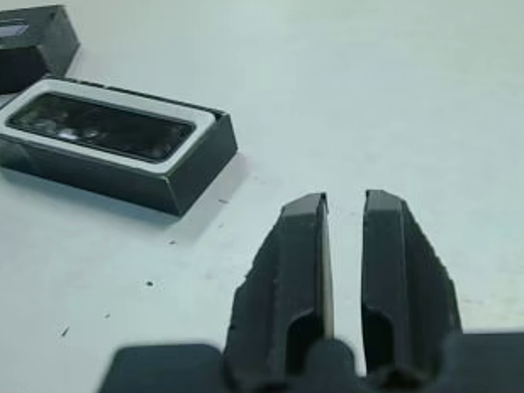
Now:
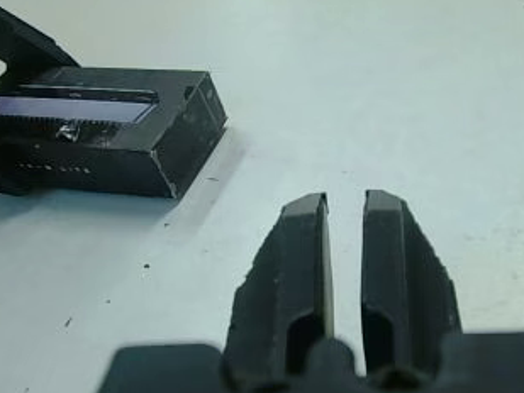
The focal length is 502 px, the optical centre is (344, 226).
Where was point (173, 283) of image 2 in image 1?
[175, 305]
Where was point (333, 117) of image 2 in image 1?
[345, 155]
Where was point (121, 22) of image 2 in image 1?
[140, 18]
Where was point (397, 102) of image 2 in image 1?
[409, 149]
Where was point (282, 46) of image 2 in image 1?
[301, 72]
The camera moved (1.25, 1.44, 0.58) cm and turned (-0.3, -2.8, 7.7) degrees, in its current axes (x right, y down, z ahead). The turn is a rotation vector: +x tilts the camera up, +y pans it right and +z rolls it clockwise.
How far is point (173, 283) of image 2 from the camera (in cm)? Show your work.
In image 1: (175, 305)
Lens distortion: small
With the camera's turn undone = (175, 305) rotated by (0.3, 2.8, -7.7) degrees = (214, 321)
Parallax in x = 214 - 173 = 41 px
Pixels from centre = 214 - 344 = -130 px
Depth = (focal length · move right - pixels from centre · move ahead) / parallax = (502 · 1.25 - (-130) · 0.58) / 41 = (627.5 - (-75.4)) / 41 = 702.9 / 41 = 17.1 cm
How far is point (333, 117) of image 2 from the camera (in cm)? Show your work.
In image 1: (345, 155)
Lens distortion: small
With the camera's turn undone = (345, 155) rotated by (0.3, 2.8, -7.7) degrees = (360, 151)
Parallax in y = 151 - 117 = 34 px
Pixels from centre = 151 - 226 = -75 px
Depth = (focal length · move down - pixels from centre · move ahead) / parallax = (502 · 1.44 - (-75) · 0.58) / 34 = (722.88 - (-43.5)) / 34 = 766.38 / 34 = 22.5 cm
